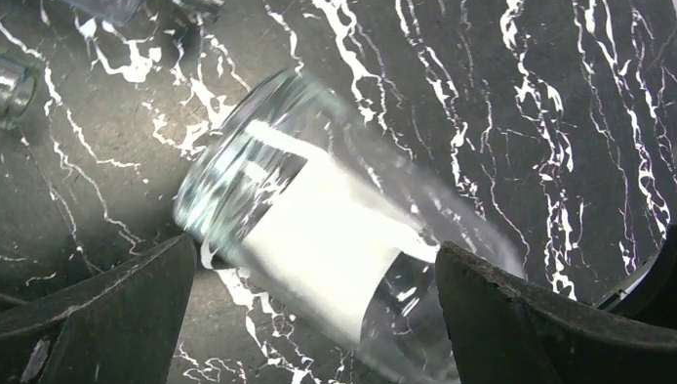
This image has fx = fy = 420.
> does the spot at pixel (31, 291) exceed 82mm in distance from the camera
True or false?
True
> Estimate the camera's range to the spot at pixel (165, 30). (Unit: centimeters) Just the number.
23.0
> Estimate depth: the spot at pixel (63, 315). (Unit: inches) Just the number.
3.0
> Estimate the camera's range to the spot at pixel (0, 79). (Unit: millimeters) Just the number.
153
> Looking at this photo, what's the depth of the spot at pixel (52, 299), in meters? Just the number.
0.087
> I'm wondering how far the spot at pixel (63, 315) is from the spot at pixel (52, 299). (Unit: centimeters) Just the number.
1.4
